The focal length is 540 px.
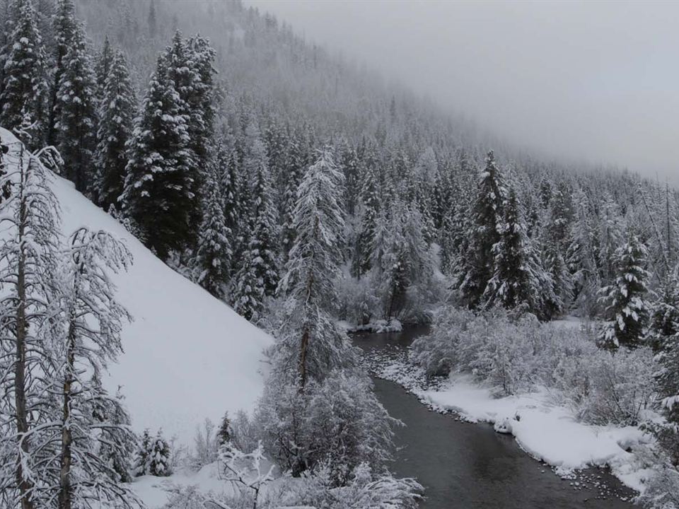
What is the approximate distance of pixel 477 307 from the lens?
141 ft

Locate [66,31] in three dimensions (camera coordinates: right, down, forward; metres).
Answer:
(-21.99, -17.95, 43.07)

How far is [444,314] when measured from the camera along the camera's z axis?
40322mm

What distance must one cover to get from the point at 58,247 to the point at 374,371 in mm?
32881

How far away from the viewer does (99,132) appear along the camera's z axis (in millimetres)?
40331

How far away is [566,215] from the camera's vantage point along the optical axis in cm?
7608

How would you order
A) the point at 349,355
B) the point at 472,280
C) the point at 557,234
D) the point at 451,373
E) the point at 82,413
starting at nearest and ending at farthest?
the point at 82,413 < the point at 349,355 < the point at 451,373 < the point at 472,280 < the point at 557,234

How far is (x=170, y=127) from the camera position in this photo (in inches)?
1398

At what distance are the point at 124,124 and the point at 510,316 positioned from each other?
31235mm

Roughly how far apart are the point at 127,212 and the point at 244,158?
41887 mm

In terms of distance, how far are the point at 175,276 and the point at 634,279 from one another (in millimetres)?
30405

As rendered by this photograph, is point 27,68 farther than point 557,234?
No

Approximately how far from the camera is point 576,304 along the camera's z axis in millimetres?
61377

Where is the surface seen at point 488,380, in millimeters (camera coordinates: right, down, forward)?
(8957, 7606, 32946)

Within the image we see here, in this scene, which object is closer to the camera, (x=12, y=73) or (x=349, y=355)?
(x=349, y=355)

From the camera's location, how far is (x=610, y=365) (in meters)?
28.2

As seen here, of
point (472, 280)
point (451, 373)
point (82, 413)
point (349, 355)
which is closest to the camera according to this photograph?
point (82, 413)

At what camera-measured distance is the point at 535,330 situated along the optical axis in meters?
36.5

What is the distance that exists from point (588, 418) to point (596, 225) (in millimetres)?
52545

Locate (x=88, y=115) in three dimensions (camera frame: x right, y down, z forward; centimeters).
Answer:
(-1978, -1093, 4216)

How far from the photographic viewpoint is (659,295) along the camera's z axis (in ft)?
133

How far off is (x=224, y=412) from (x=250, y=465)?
3510 mm
